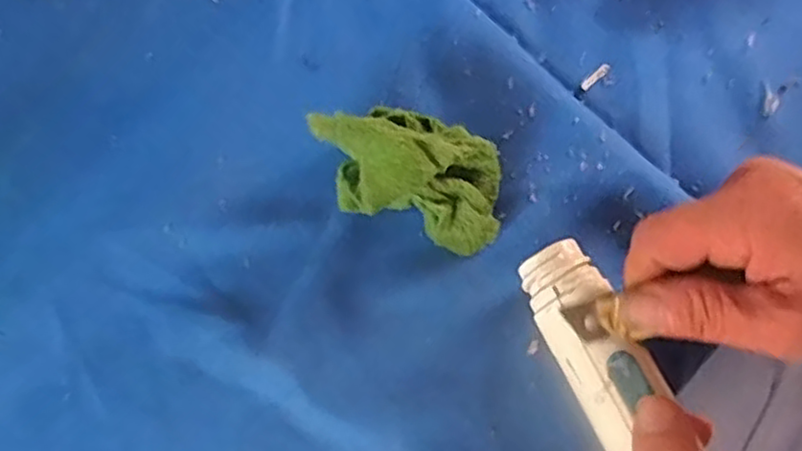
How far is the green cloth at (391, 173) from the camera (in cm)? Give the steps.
Opposite edges: (306, 119), (499, 193)
Real size ≈ 9.1 cm
Apparent size = √((499 - 306)² + (193 - 119)²) = 207 px
Focal length ≈ 710 px
Distance = focal length · real size / apparent size = 710 · 9.1 / 207 = 31.2 cm
